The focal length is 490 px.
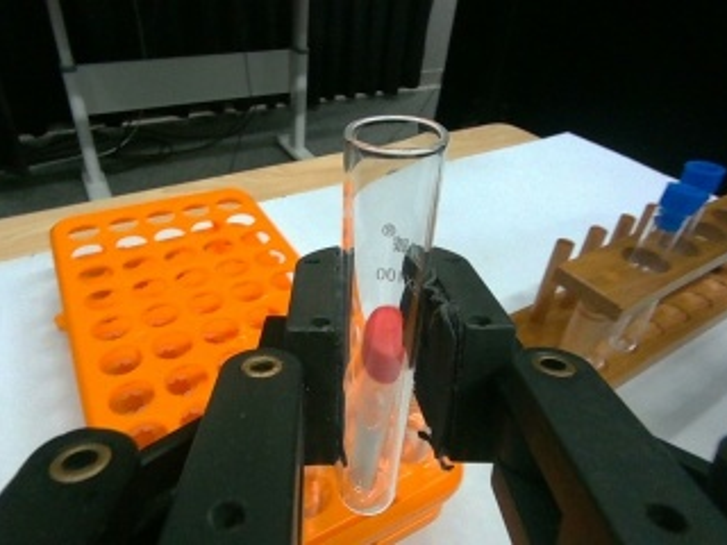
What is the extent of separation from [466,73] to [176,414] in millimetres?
1487

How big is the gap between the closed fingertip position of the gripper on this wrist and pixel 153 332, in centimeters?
15.0

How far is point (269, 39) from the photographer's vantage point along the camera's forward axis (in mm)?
2027

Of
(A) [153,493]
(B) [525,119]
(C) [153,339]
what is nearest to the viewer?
(A) [153,493]

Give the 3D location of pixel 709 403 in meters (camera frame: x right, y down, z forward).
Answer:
(0.200, 0.076, 0.297)

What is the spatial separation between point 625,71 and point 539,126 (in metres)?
0.27

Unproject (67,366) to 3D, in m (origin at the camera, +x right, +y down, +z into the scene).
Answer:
(-0.163, 0.052, 0.261)

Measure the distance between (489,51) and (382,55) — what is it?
3.821 ft

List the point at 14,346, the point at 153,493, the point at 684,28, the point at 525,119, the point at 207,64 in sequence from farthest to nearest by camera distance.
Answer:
the point at 207,64
the point at 525,119
the point at 684,28
the point at 14,346
the point at 153,493

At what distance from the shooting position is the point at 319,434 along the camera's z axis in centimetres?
8.4

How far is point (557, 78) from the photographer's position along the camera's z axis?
1.24 metres

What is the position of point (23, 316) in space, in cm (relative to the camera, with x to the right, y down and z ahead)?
(-20.6, 2.7, 28.6)

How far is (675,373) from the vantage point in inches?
12.31

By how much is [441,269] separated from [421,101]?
8.623 feet

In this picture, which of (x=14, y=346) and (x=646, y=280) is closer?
(x=646, y=280)

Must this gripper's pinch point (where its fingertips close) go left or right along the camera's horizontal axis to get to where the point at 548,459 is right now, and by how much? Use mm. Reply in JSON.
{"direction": "right", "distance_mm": 20}

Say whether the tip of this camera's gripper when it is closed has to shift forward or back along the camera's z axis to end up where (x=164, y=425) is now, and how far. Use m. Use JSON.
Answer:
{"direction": "forward", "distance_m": 0.073}

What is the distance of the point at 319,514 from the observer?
0.549ft

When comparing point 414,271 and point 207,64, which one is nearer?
point 414,271

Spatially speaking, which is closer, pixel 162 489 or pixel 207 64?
pixel 162 489

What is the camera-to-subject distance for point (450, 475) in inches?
7.35

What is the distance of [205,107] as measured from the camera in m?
2.12

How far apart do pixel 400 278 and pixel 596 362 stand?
9.69 inches

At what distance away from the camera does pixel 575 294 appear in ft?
0.77

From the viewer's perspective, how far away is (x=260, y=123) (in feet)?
7.08

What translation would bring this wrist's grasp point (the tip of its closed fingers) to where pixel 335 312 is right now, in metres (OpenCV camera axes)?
(-0.007, -0.001, -0.034)

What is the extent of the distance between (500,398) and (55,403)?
24.8cm
